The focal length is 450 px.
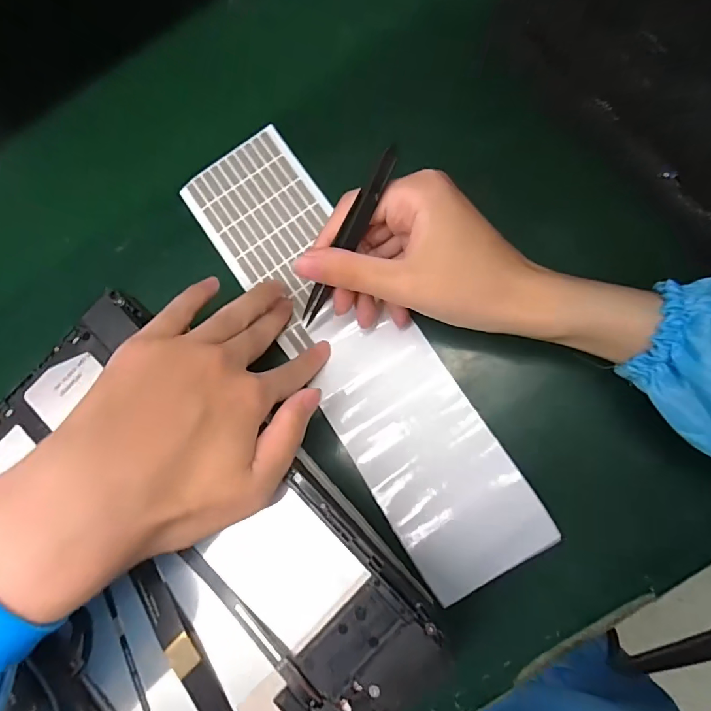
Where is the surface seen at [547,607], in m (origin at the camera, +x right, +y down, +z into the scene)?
(0.110, 0.144, 0.258)

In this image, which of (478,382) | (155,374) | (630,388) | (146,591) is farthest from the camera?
(478,382)

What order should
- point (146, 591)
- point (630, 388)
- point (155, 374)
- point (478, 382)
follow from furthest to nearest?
point (478, 382) → point (630, 388) → point (146, 591) → point (155, 374)

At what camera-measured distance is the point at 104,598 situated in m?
0.221

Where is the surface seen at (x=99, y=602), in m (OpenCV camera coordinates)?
(-0.126, 0.121, 0.221)

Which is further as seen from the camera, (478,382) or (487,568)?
(478,382)

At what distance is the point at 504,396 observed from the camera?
0.294 m

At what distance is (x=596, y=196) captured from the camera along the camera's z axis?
0.289 metres

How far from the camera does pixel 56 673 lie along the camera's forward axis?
218 mm

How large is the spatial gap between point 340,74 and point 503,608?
38.8 cm

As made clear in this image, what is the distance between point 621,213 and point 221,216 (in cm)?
26.2

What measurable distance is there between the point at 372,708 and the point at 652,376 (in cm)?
20.6

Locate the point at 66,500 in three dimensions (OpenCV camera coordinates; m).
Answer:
(-0.100, 0.050, 0.155)

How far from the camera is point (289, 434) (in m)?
0.215

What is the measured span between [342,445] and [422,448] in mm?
50

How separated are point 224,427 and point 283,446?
0.029 meters

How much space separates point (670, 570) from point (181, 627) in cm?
26.7

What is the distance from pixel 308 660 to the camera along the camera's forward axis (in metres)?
0.205

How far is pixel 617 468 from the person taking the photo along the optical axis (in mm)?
256

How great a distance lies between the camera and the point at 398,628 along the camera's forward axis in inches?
7.93

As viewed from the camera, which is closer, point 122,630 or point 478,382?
point 122,630

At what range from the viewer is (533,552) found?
26.2 cm

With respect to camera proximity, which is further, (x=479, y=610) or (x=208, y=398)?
(x=479, y=610)
